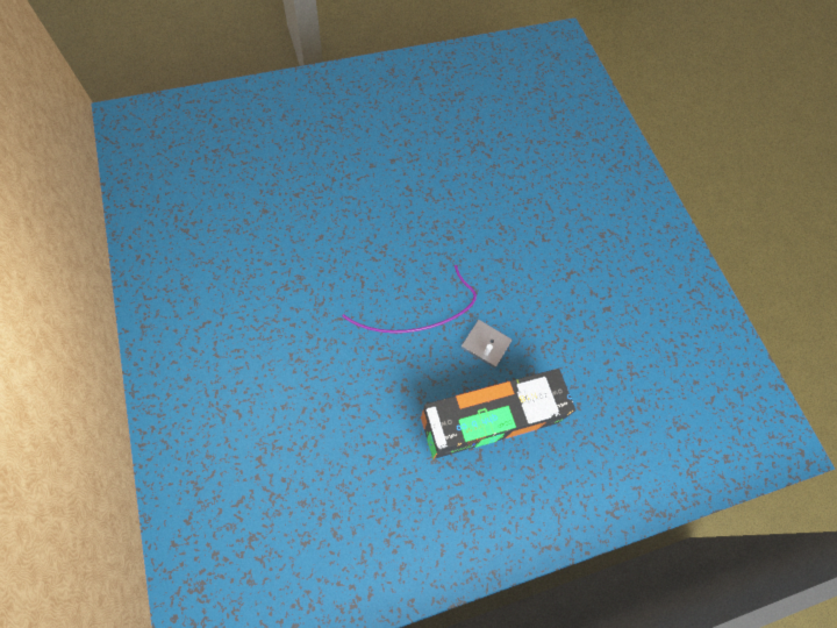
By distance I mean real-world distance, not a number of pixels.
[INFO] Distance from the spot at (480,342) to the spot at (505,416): 7.3 inches
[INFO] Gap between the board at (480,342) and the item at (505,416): 2.0 inches
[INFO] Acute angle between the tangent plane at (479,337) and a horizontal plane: 0 degrees
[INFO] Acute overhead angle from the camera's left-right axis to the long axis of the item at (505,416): 16 degrees
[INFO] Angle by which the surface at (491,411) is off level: 0 degrees
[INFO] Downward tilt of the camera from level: 67 degrees
